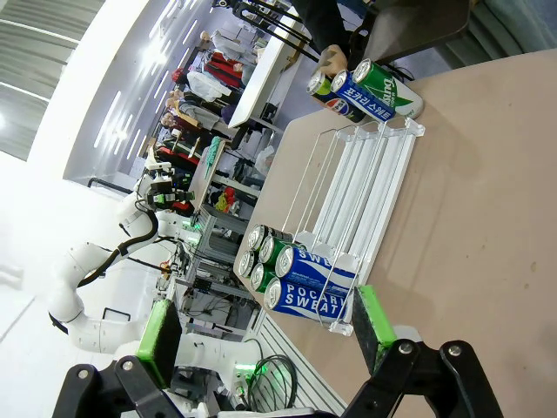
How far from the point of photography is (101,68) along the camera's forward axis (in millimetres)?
3390

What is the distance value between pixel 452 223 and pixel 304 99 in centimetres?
325.4

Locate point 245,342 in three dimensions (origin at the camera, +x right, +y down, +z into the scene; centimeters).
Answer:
(-11.7, 44.2, 104.4)

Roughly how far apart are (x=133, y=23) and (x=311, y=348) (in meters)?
4.621

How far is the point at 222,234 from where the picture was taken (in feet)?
9.142

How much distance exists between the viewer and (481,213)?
350mm

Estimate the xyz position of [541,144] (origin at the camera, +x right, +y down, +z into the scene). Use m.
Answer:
(0.323, -0.088, 0.286)

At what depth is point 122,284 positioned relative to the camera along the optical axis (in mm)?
2550

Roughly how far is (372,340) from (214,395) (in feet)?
4.100

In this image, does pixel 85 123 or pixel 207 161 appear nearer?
pixel 207 161

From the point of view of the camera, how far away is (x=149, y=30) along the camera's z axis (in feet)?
13.167

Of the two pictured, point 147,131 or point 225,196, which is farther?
point 147,131

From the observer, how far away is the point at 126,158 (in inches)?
193.11

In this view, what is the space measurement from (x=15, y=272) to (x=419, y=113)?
4.435 meters

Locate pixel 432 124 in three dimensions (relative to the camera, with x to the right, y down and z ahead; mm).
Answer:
(262, -157, 481)

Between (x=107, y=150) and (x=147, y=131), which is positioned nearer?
(x=107, y=150)

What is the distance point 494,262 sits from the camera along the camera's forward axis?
31.2 centimetres

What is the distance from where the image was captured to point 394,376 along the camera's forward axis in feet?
0.291

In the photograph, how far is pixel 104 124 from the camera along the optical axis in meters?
4.011

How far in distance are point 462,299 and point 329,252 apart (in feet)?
1.001

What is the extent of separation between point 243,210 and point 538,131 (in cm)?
353.2

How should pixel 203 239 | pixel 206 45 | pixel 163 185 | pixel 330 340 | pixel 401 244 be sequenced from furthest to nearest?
pixel 206 45 → pixel 203 239 → pixel 163 185 → pixel 330 340 → pixel 401 244

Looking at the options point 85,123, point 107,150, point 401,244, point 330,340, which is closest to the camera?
point 401,244
